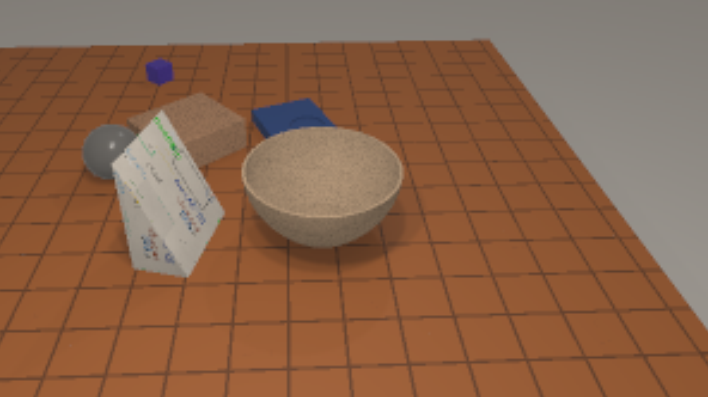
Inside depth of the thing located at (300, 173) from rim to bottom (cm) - 7.3 centimetres
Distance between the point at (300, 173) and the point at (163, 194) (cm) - 16.2 centimetres
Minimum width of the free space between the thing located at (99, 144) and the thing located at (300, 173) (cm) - 16.0 centimetres
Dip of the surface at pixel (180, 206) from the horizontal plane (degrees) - 65°
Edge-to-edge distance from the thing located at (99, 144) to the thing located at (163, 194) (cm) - 7.2 centimetres
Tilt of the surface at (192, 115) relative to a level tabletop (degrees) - 0°
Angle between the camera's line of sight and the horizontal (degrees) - 37°
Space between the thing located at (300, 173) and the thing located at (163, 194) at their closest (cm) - 5.6 centimetres
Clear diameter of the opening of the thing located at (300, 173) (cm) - 15.7 centimetres
